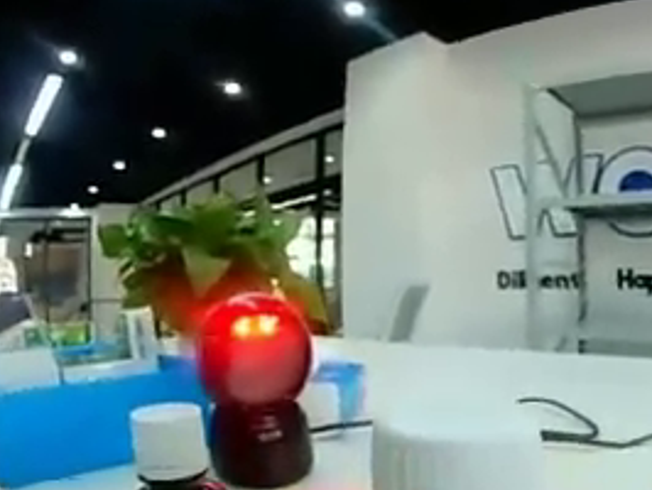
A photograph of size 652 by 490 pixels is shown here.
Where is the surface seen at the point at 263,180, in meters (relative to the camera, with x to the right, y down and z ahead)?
(-0.694, -0.705, 5.601)

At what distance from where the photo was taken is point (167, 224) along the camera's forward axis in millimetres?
771

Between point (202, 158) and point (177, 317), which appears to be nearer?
point (177, 317)

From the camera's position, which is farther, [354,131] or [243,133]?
[243,133]

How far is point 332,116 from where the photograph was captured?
4.79 metres

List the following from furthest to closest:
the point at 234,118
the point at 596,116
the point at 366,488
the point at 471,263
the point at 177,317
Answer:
the point at 234,118 → the point at 471,263 → the point at 596,116 → the point at 177,317 → the point at 366,488

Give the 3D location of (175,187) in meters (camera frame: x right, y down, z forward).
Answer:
(-2.086, -0.824, 6.903)

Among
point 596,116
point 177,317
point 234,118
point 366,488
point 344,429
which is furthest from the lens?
point 234,118

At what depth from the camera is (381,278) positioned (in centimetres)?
329.8

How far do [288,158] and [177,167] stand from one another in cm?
190.8

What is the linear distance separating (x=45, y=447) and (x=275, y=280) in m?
0.48

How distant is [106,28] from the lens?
3.38 m

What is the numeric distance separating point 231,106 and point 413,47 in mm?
2309

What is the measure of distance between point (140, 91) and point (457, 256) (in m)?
3.35

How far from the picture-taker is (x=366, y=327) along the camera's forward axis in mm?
3370

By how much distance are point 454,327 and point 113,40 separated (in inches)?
129.68

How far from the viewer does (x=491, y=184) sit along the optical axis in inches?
115.51

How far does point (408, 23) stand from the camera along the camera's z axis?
10.841 ft

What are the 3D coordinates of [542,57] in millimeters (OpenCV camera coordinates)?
(1179, -1147, 2728)

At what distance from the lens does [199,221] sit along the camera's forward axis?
2.542ft

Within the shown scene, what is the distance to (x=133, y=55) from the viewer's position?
12.631 feet

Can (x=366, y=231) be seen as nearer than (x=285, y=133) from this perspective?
Yes

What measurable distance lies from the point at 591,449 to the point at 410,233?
278.8 centimetres
